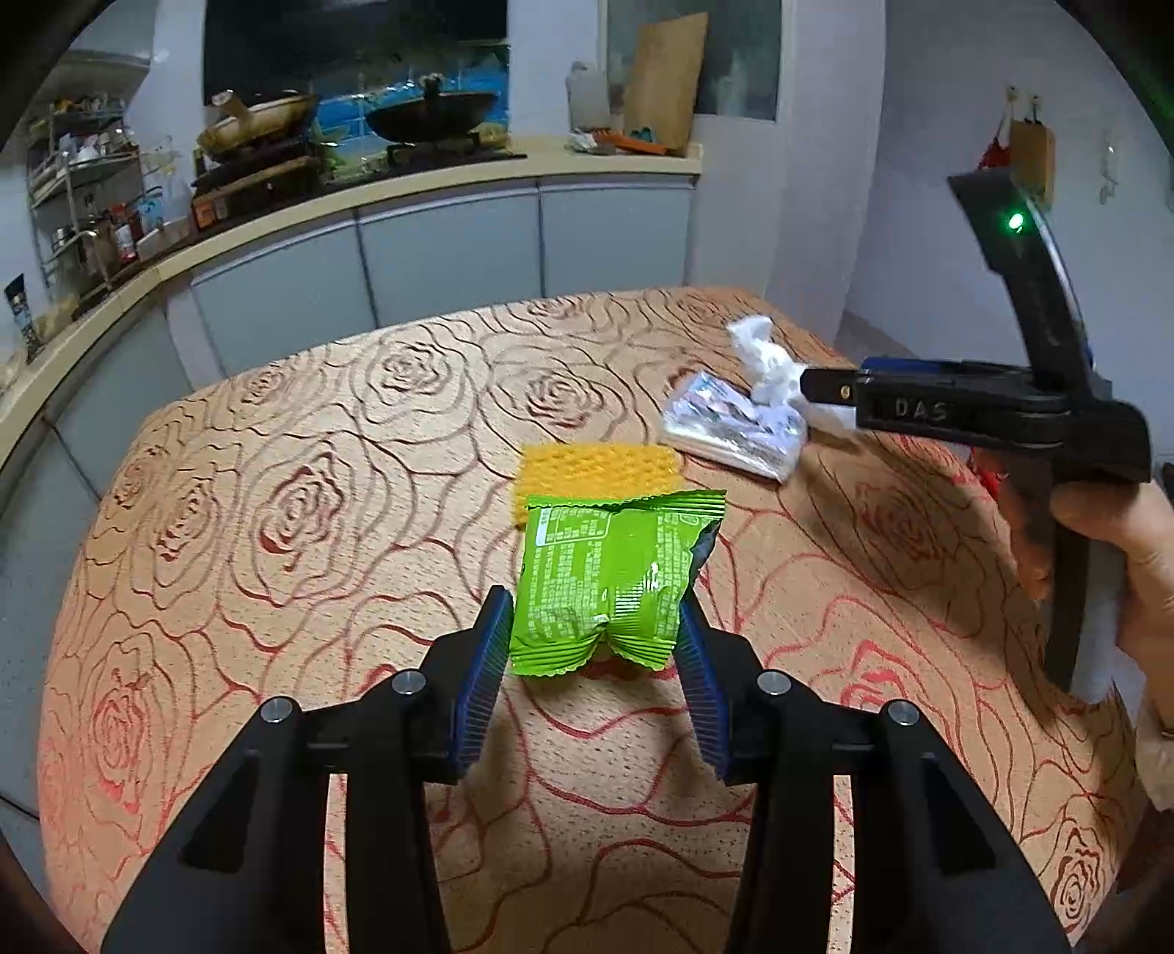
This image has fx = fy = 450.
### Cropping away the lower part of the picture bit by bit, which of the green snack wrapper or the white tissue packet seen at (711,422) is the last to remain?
The white tissue packet

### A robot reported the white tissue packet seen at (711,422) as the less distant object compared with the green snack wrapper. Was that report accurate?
No

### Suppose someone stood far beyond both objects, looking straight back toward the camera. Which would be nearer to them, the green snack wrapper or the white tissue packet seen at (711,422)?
The white tissue packet

